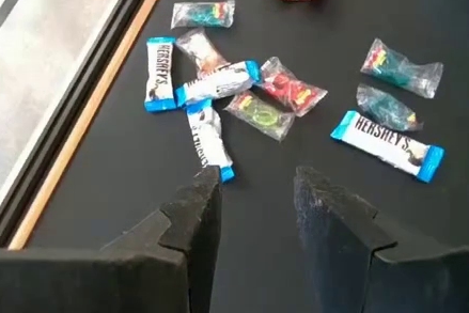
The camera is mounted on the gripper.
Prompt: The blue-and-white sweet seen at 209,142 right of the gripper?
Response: No

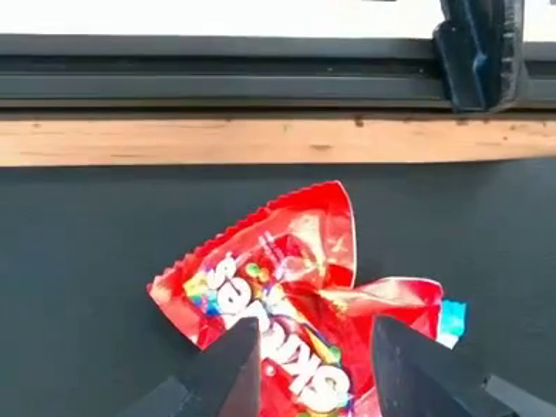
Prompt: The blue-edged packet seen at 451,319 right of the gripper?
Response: Yes

